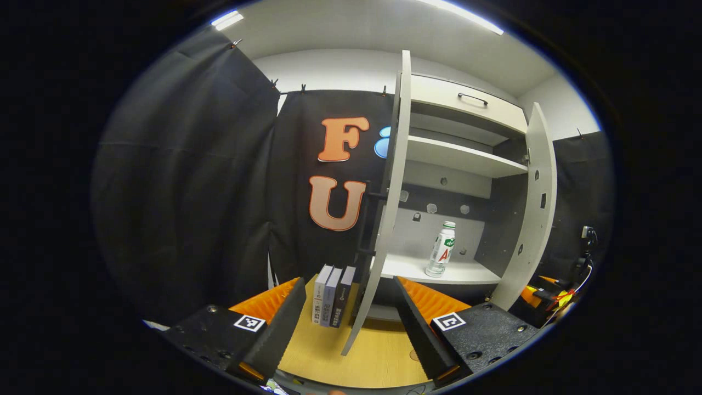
- Depth reading at pixel [221, 156]?
- Approximately 60.8 cm
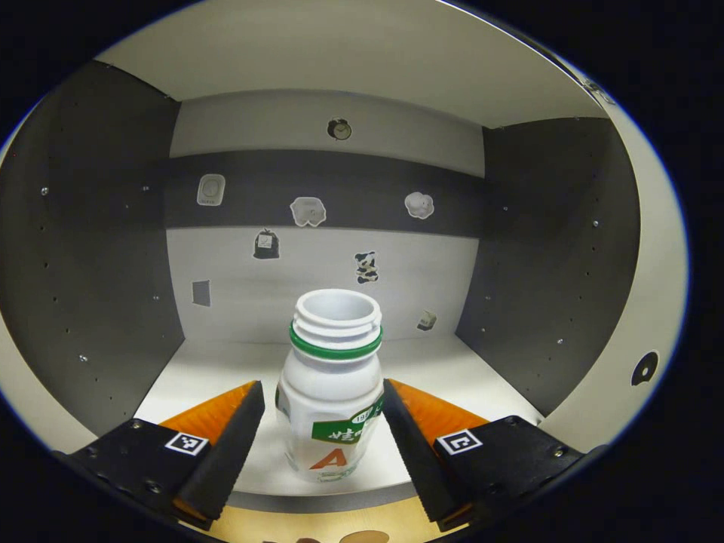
- Depth reading at pixel [338, 378]?
- Approximately 9.1 cm
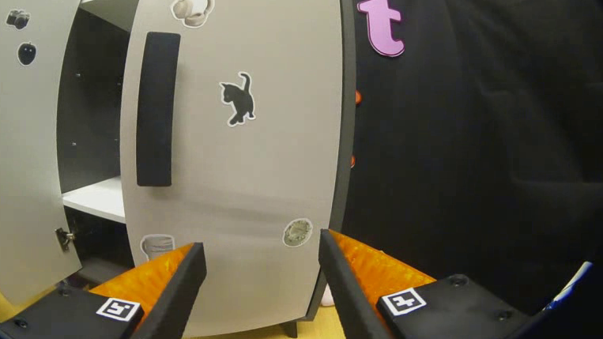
- Depth reading at pixel [303, 234]?
- Approximately 36.6 cm
